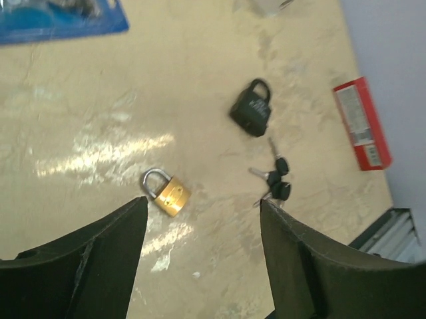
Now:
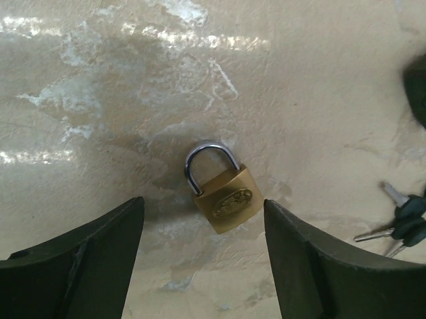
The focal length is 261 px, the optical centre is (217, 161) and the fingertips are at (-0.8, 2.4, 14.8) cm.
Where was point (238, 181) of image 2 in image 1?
[172, 183]
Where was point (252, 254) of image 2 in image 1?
[198, 230]
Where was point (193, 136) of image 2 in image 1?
[142, 169]
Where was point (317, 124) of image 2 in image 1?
[200, 148]
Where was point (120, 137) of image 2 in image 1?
[106, 179]
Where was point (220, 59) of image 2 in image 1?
[143, 131]
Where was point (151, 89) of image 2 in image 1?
[116, 153]
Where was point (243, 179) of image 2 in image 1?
[174, 183]
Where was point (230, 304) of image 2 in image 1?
[200, 270]
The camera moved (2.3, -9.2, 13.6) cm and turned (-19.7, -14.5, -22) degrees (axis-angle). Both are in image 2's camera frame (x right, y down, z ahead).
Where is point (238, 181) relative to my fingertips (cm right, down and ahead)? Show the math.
Match in image 1: (172, 183)
Lens distortion: small
Corrected for the turn = (172, 183) rotated by (19.7, 14.5, 22) degrees = (250, 87)
Parallax in y = 87 - 181 = -94 px
Pixels from centre = 87 - 161 = -74 px
Depth = (focal length * move down - pixels from centre * move ahead) / parallax = (261 * (-9.2) - (-74) * 13.6) / (-94) = (-2401.2 - (-1006.4)) / (-94) = -1394.8 / (-94) = 14.8 cm
Right of the camera = (x - centre x) * depth / focal length = (238 - 217) * 14.8 / 261 = 1.2 cm
Down from the camera = (y - centre y) * depth / focal length = (181 - 161) * 14.8 / 261 = 1.1 cm
Offset = (right, down, depth) - fingertips = (1.2, 1.1, 14.8) - (-0.8, 2.4, 14.8) = (2.0, -1.3, 0.0) cm
Between the fingers? maybe
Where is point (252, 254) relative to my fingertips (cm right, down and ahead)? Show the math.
Match in image 1: (198, 230)
Lens distortion: small
Corrected for the turn = (198, 230) rotated by (19.7, 14.5, 22) degrees = (256, 141)
Parallax in y = 141 - 254 = -113 px
Pixels from centre = 141 - 161 = -20 px
Depth = (focal length * move down - pixels from centre * move ahead) / parallax = (261 * (-9.2) - (-20) * 13.6) / (-113) = (-2401.2 - (-272)) / (-113) = -2129.2 / (-113) = 18.8 cm
Right of the camera = (x - centre x) * depth / focal length = (252 - 217) * 18.8 / 261 = 2.5 cm
Down from the camera = (y - centre y) * depth / focal length = (254 - 161) * 18.8 / 261 = 6.7 cm
Offset = (right, down, depth) - fingertips = (2.5, 6.7, 18.8) - (-0.8, 2.4, 14.8) = (3.3, 4.3, 4.0) cm
Between the fingers? no
